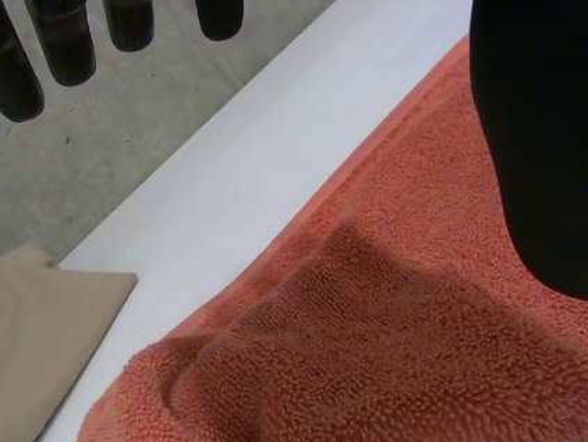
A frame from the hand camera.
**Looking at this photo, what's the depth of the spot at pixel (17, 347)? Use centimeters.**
35.4 cm.

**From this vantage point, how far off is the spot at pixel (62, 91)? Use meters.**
0.620 m.

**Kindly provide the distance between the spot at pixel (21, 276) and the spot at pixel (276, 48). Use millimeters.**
455 mm.

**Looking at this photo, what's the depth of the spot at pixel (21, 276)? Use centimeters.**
41.5 cm.

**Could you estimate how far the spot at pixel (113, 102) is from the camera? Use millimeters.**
649 mm.

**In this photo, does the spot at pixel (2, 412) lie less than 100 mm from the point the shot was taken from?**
No.

